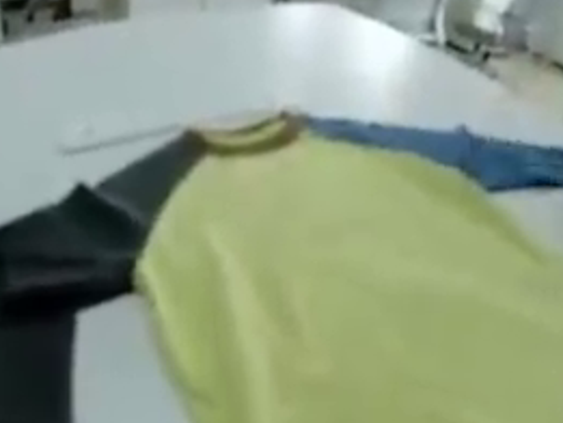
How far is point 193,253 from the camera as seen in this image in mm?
334

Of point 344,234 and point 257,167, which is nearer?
point 344,234

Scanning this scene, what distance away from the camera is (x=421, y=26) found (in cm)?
247.8

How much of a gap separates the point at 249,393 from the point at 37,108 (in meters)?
0.499

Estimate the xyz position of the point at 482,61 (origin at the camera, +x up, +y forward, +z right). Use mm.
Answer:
(1249, 3309, 1582)

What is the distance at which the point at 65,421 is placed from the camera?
217mm

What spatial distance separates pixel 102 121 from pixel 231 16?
57.9cm

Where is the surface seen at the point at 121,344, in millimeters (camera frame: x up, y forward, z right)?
(-81, 268, -101)

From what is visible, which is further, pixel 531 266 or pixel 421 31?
pixel 421 31

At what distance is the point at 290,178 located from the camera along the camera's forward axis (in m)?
0.427

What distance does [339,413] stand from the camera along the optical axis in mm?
238

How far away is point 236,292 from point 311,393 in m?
0.090

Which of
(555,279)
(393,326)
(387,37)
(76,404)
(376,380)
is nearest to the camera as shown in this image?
(76,404)

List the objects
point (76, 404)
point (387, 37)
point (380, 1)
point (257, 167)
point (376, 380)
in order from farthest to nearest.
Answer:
1. point (380, 1)
2. point (387, 37)
3. point (257, 167)
4. point (376, 380)
5. point (76, 404)

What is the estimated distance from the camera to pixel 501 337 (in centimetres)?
29.0

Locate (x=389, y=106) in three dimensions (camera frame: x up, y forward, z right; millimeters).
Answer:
(144, 601, 144)

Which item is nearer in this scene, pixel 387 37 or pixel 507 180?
pixel 507 180

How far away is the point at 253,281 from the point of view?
31.7 centimetres

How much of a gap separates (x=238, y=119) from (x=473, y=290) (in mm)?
328

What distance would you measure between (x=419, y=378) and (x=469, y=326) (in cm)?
6.3

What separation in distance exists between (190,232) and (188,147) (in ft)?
0.447

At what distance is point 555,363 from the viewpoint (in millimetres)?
272

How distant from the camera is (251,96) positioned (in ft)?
1.928
